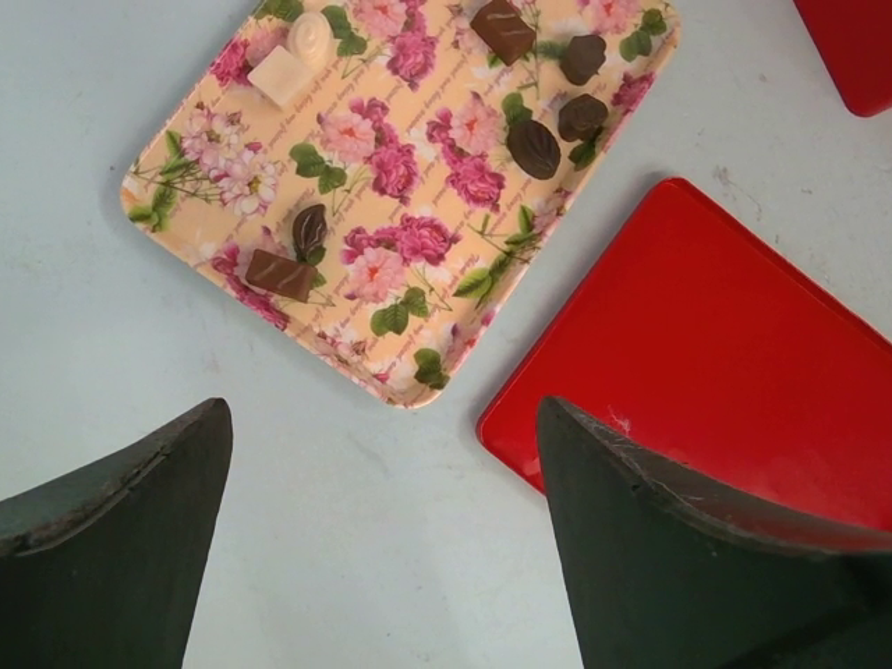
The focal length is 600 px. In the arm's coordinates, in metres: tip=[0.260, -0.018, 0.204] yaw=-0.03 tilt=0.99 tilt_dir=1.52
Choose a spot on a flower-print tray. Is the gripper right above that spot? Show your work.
Flower-print tray: pixel (385, 147)
Going straight down, the gripper lands at: (373, 402)
Offset right in the image ≈ 0.006 m
Offset up in the image ≈ 0.150 m
Image right, in the arm's axes = (cos(yaw), sin(yaw)) = (cos(-0.03), sin(-0.03)) = (1.000, -0.030)
Image up, in the arm's axes = (-sin(yaw), cos(yaw)) = (0.030, 1.000)
Move = offset right * image right + offset up * image up = 0.006 * (1.000, -0.030) + 0.150 * (0.030, 1.000) = (0.010, 0.150) m
Goal = tip + move = (0.260, -0.018) + (0.010, 0.150) = (0.270, 0.132) m
Length of the move = sqrt(0.010^2 + 0.150^2) = 0.150 m
Lined up (within 0.02 m)? 0.150 >= 0.02, so no
